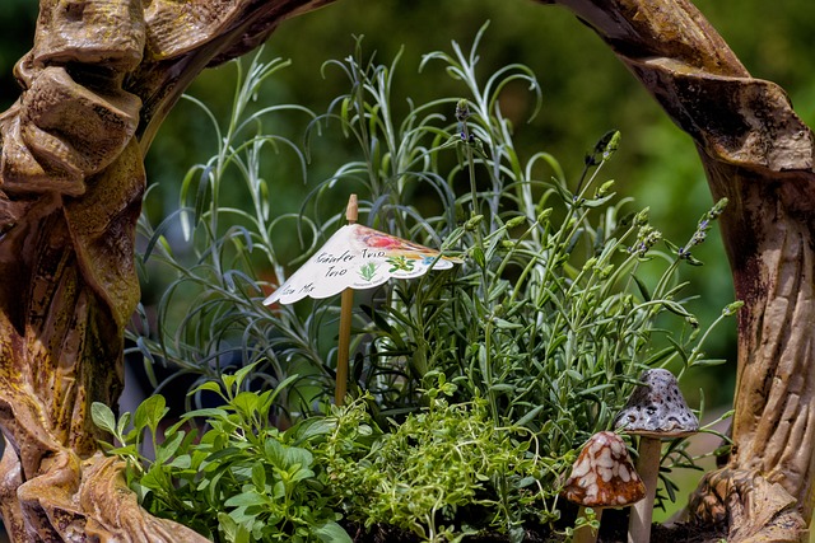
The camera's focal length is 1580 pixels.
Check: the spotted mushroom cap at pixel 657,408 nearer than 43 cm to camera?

nope

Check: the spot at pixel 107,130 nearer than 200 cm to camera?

yep

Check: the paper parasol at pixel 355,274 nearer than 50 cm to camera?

nope

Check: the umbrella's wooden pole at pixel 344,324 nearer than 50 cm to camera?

nope

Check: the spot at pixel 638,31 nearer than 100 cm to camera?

yep

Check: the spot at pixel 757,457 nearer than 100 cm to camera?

yep

